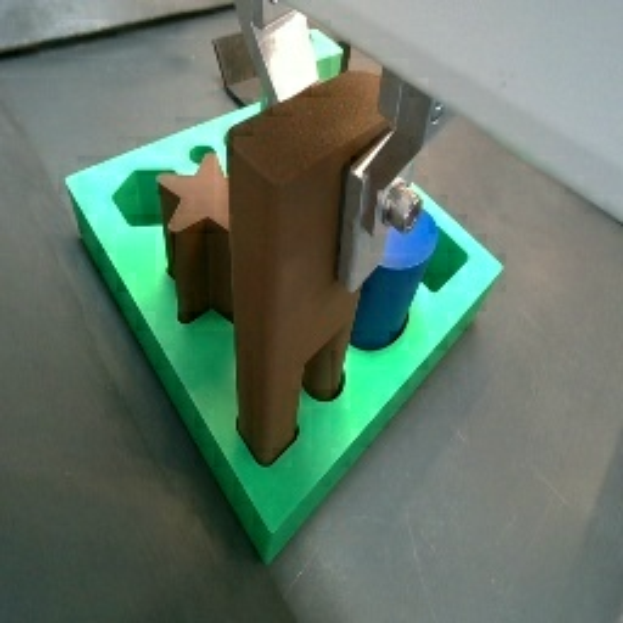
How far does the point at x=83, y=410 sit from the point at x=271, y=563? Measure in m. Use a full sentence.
A string stretched from the point at x=271, y=563 to the point at x=83, y=410 would measure 0.114 meters.
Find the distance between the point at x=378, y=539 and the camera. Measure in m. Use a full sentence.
By my estimate, the point at x=378, y=539 is 0.225 meters from the camera.
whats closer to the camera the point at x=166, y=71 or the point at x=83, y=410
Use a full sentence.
Looking at the point at x=166, y=71 and the point at x=83, y=410, what sits nearer the lens is the point at x=83, y=410.
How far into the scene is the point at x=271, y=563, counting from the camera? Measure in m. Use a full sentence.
The point at x=271, y=563 appears at a camera distance of 0.209 meters.
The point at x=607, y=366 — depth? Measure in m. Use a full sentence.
Measured from the camera, the point at x=607, y=366 is 0.325 meters away.
